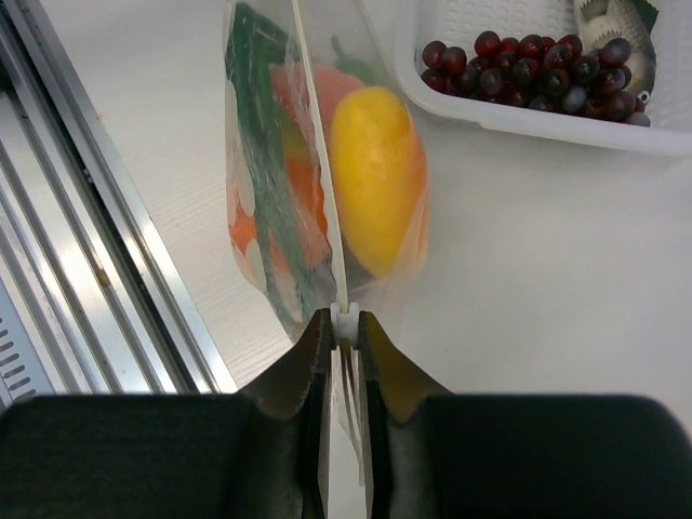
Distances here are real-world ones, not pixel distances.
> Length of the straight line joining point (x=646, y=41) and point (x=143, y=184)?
Somewhere around 44.0 cm.
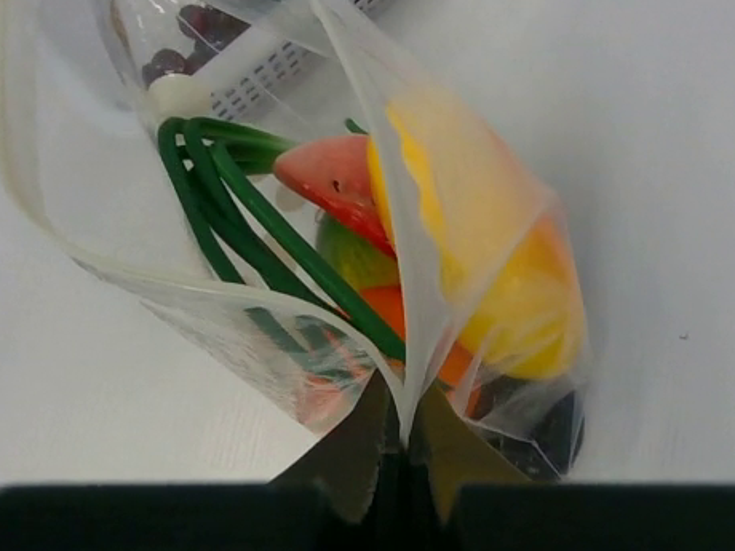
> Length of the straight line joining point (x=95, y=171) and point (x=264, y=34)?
Somewhere around 17.9 cm.
